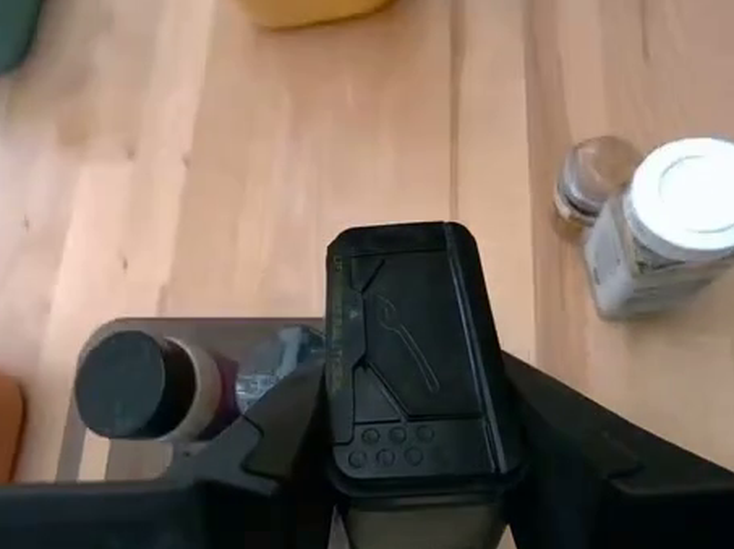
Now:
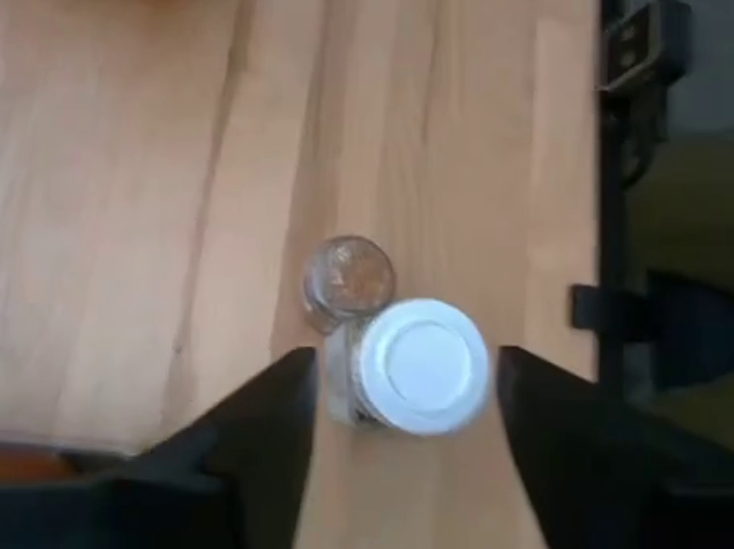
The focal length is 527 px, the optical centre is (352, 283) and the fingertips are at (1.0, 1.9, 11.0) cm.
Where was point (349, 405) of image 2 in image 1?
[626, 265]
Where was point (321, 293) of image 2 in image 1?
[577, 188]
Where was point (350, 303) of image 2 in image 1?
[606, 190]
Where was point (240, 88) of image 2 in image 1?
[466, 62]
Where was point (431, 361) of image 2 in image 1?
[707, 187]
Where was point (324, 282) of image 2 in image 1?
[578, 177]
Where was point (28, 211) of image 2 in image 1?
[323, 198]
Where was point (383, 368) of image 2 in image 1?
[659, 201]
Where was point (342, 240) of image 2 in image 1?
[586, 143]
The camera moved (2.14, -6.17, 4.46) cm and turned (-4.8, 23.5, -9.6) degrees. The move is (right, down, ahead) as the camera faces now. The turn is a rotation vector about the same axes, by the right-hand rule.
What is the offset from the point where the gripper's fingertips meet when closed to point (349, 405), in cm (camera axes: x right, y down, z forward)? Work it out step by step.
Same point in image 1: (626, 265)
Lens distortion: small
Without the rotation = (626, 265) rotated by (4.8, -23.5, 9.6) degrees = (393, 249)
Shift in y = 249 - 405 = -156 px
Pixels from centre = 249 - 283 = -34 px
Depth = (focal length · move down - pixels from centre · move ahead) / shift = (527 · (-6.17) - (-34) · 4.46) / (-156) = (-3251.59 - (-151.64)) / (-156) = -3099.95 / (-156) = 19.9 cm
Right of the camera = (x - centre x) · depth / focal length = (349 - 352) · 19.9 / 527 = -0.1 cm
Down from the camera = (y - centre y) · depth / focal length = (405 - 283) · 19.9 / 527 = 4.6 cm
From the fingertips = (right, down, depth) - fingertips = (-0.1, 4.6, 19.9) - (1.0, 1.9, 11.0) = (-1.1, 2.7, 8.9) cm
If I closed now, would that point be between the fingertips? no
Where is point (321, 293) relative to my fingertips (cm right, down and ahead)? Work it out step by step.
Same point in image 1: (577, 188)
Lens distortion: small
Without the rotation = (577, 188) rotated by (4.8, -23.5, 9.6) degrees = (366, 171)
Shift in y = 171 - 293 = -122 px
Pixels from centre = 171 - 283 = -112 px
Depth = (focal length · move down - pixels from centre · move ahead) / shift = (527 · (-6.17) - (-112) · 4.46) / (-122) = (-3251.59 - (-499.52)) / (-122) = -2752.07 / (-122) = 22.6 cm
Right of the camera = (x - centre x) · depth / focal length = (321 - 352) · 22.6 / 527 = -1.3 cm
Down from the camera = (y - centre y) · depth / focal length = (293 - 283) · 22.6 / 527 = 0.4 cm
From the fingertips = (right, down, depth) - fingertips = (-1.3, 0.4, 22.6) - (1.0, 1.9, 11.0) = (-2.3, -1.5, 11.6) cm
If I closed now, would that point be between the fingertips? no
